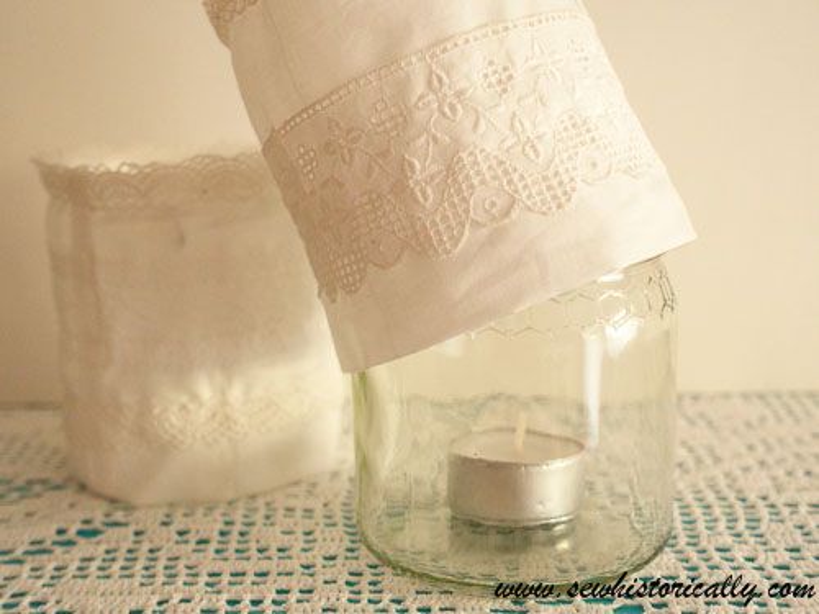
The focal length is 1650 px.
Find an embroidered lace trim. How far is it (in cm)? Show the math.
Location: (454, 146)
Endpoints: (290, 208), (618, 84)
Size in the image = sqrt((618 - 290)^2 + (208 - 84)^2) = 351 px
Actual size: about 9.2 cm
Distance = focal length * actual size / size in the image = 1650 * 9.2 / 351 = 43.2 cm
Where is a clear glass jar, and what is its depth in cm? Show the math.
Location: (528, 442)
Endpoints: (364, 537), (672, 354)
Size in the image = sqrt((672 - 364)^2 + (537 - 354)^2) = 358 px
Actual size: about 10.8 cm
Distance = focal length * actual size / size in the image = 1650 * 10.8 / 358 = 49.8 cm
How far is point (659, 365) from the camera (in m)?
0.50
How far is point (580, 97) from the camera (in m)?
0.44
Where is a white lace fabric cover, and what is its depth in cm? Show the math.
Location: (187, 331)
Endpoints: (135, 164), (239, 495)
Size in the image = sqrt((239 - 135)^2 + (495 - 164)^2) = 347 px
Actual size: about 10.9 cm
Distance = focal length * actual size / size in the image = 1650 * 10.9 / 347 = 51.8 cm
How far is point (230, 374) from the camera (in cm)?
51.8
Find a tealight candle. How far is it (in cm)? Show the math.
Location: (515, 477)
Endpoints: (449, 477), (582, 477)
Size in the image = 582 - 449 = 133 px
Actual size: about 3.8 cm
Distance = focal length * actual size / size in the image = 1650 * 3.8 / 133 = 47.1 cm
